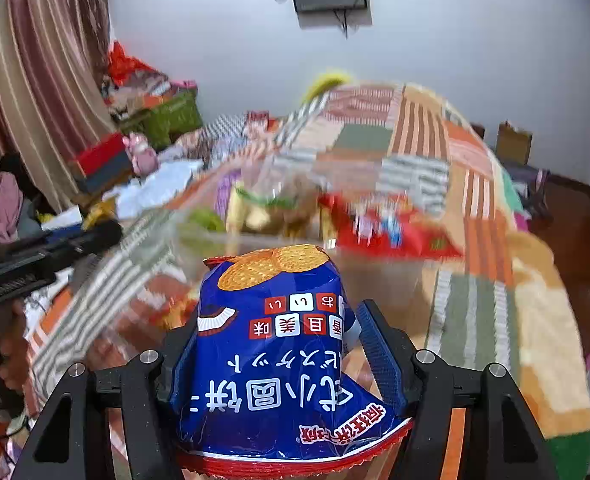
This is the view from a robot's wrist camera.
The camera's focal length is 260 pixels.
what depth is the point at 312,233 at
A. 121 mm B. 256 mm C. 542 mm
B. 256 mm
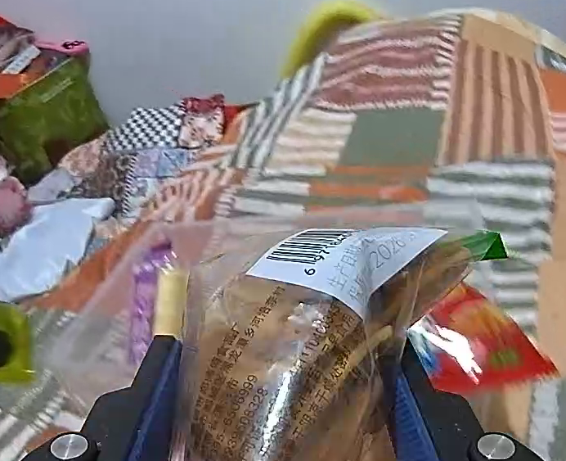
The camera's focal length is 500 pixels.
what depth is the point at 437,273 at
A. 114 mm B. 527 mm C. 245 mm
A. 114 mm
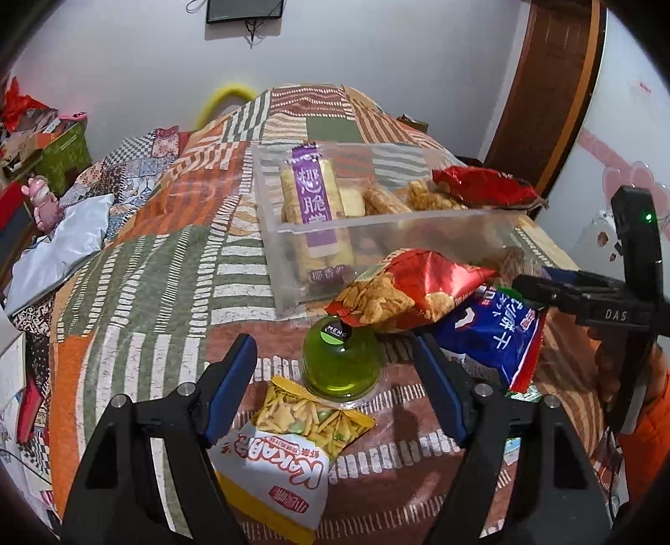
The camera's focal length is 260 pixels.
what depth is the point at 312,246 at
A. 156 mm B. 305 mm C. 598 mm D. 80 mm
A. 156 mm
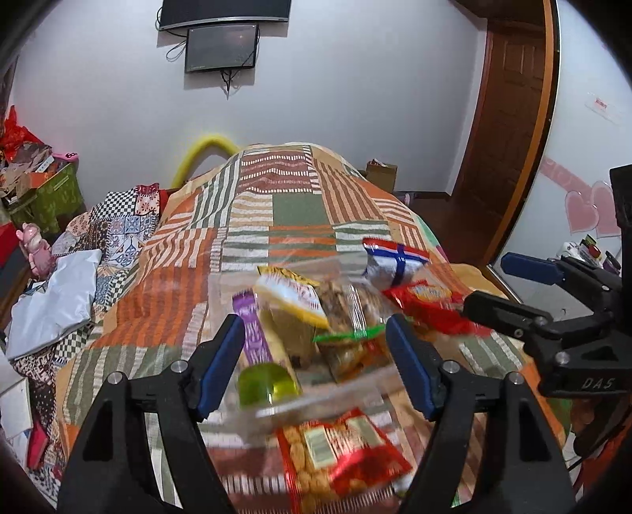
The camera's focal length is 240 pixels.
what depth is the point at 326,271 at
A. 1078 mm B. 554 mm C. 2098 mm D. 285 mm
D. 285 mm
